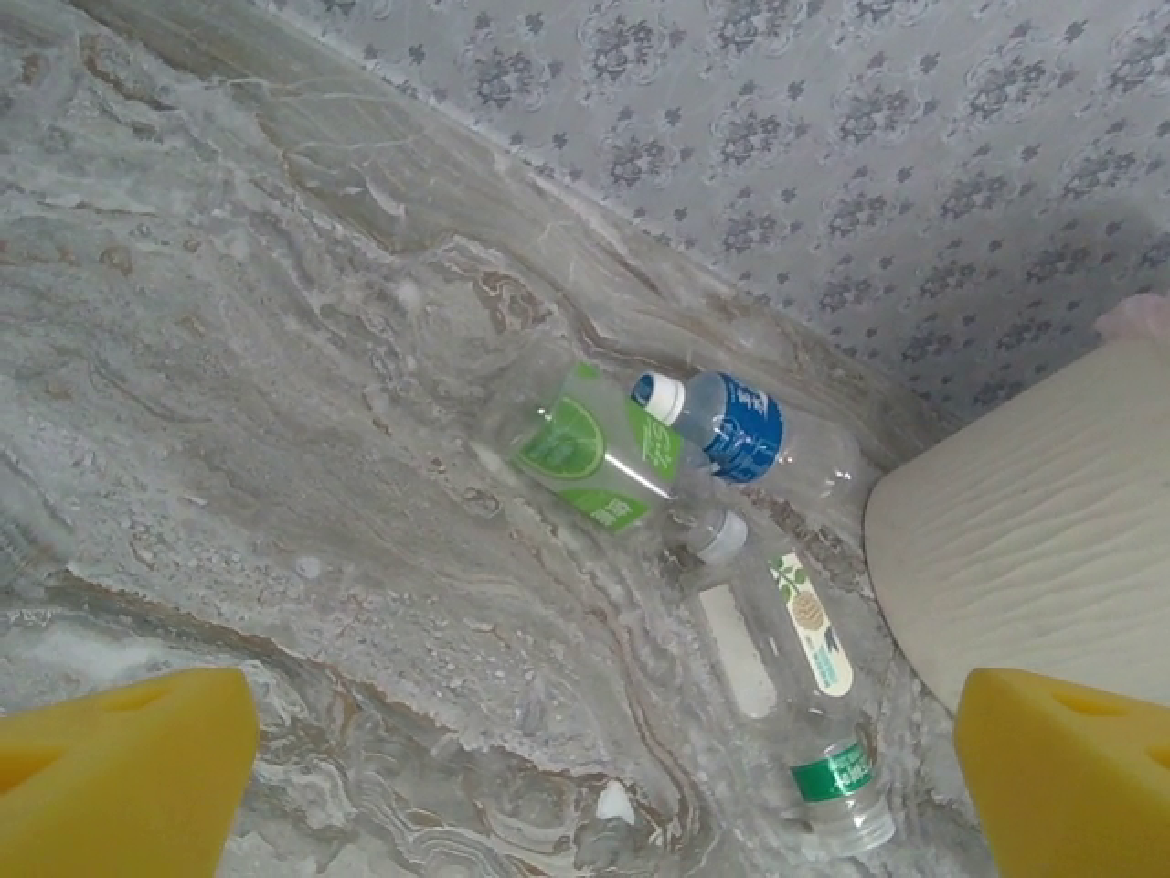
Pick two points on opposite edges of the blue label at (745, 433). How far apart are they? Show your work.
True size ≈ 5.8 cm
Edge pixels: (735, 482), (755, 391)
Apparent size = sqrt((755 - 735)^2 + (482 - 391)^2) = 93 px
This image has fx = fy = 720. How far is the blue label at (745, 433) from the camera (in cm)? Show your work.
Depth = focal length * true size / apparent size = 720 * 5.8 / 93 = 44.9 cm
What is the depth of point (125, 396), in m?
0.299
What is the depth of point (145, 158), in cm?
35.6
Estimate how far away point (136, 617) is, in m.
0.265
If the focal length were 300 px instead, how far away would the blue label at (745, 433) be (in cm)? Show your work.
Depth = focal length * true size / apparent size = 300 * 5.8 / 93 = 18.7 cm
